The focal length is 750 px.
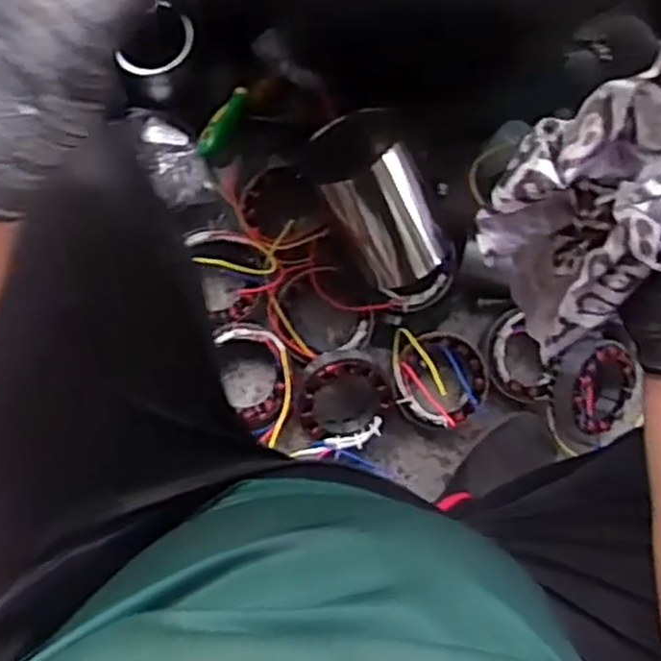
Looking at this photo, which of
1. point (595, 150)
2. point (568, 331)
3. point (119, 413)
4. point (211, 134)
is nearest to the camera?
point (595, 150)

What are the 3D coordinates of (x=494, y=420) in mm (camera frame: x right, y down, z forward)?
(212, 117, 988)

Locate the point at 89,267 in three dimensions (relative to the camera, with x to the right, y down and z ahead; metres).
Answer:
(-0.147, -0.038, 0.457)

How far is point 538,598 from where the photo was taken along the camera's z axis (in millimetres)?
439

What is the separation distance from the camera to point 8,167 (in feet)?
0.924

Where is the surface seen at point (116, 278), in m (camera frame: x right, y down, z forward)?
(-0.133, -0.032, 0.464)

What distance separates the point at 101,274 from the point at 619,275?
298 mm

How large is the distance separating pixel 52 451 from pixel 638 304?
355 millimetres

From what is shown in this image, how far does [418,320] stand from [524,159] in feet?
1.882

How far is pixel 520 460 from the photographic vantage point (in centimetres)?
91.9

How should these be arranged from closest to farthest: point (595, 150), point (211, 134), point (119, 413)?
point (595, 150)
point (119, 413)
point (211, 134)

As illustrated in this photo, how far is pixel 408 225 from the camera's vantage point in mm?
855

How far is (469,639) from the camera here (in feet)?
1.211

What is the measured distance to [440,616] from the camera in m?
0.379

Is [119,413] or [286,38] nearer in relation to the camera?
[119,413]

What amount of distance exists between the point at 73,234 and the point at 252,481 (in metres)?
0.196

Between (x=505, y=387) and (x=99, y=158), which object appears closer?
(x=99, y=158)

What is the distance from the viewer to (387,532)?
43.8cm

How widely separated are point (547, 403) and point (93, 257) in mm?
654

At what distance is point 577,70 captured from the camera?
1.472ft

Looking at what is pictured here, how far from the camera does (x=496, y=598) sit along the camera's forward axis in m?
0.413

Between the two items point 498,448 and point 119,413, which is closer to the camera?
point 119,413

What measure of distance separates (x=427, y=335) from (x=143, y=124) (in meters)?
0.420
